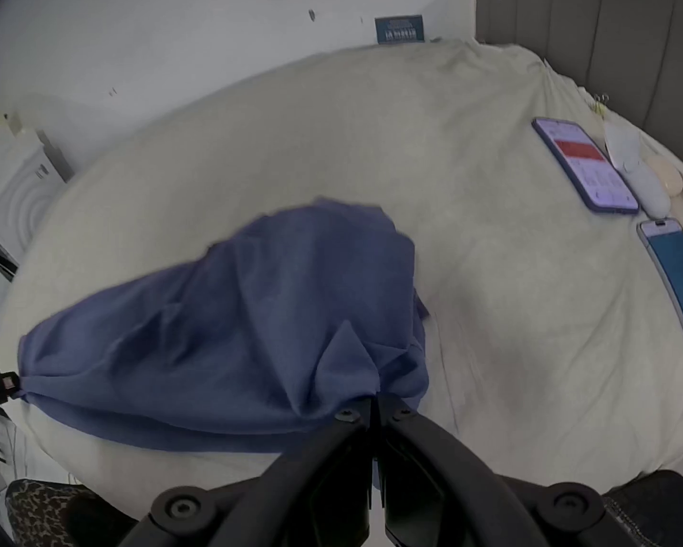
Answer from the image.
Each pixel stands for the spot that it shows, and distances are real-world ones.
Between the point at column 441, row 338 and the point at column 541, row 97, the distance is 40.7 centimetres.
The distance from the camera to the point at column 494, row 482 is 4.4 centimetres.
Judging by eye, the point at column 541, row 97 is 27.5 centimetres from the camera.
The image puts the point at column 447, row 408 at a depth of 13.4 centimetres.
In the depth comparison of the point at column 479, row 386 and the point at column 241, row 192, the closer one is the point at column 479, row 386.
